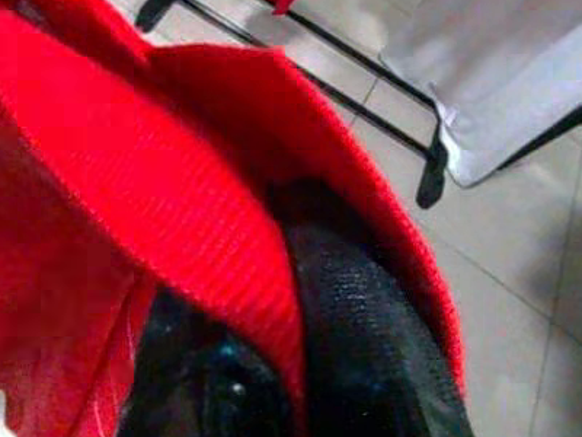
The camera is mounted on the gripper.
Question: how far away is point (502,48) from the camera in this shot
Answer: 1.015 m

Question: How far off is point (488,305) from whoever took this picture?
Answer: 1.063 m

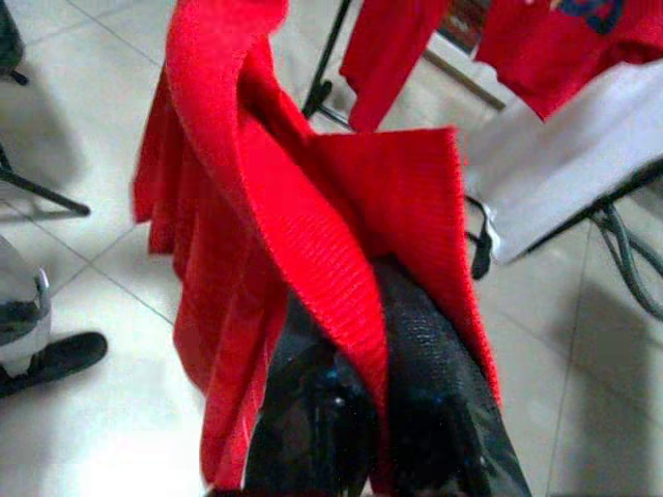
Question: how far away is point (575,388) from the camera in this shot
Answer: 0.987 m

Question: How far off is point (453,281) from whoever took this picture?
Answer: 0.060 m

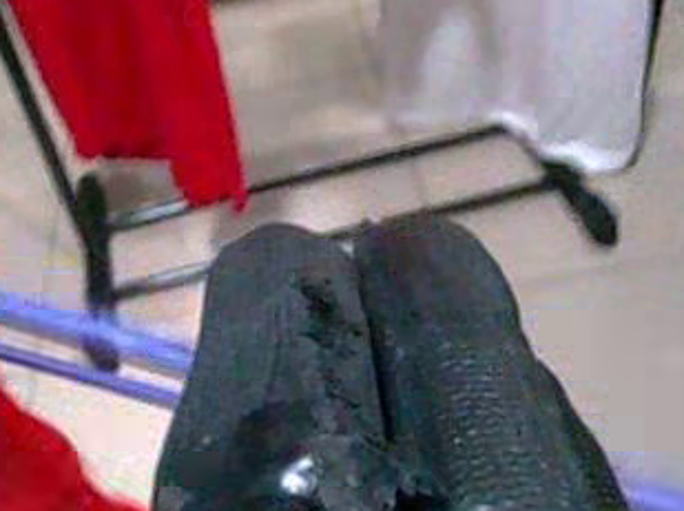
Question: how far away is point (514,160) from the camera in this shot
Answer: 1.160 m

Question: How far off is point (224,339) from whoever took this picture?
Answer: 0.072 m

